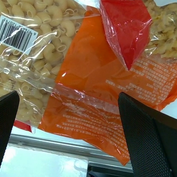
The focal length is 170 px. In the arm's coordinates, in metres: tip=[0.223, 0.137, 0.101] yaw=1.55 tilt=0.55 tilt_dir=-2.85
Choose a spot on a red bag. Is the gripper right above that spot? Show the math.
Red bag: pixel (128, 16)
Where the gripper would land: (74, 82)
Gap right in the image ≈ 0.048 m
Gap up in the image ≈ 0.066 m
Image right, in the arm's axes = (cos(yaw), sin(yaw)) = (cos(1.55), sin(1.55)) = (0.021, 1.000)
Image up, in the arm's axes = (-sin(yaw), cos(yaw)) = (-1.000, 0.021)
Move = gap right × image right + gap up × image up = 0.048 × (0.021, 1.000) + 0.066 × (-1.000, 0.021) = (-0.065, 0.049) m
Goal = tip + move = (0.223, 0.137) + (-0.065, 0.049) = (0.158, 0.186) m
Length of the move = √((-0.065)² + 0.049²) = 0.081 m
Lined up (within 0.02 m)? 0.081 ≥ 0.02, so no
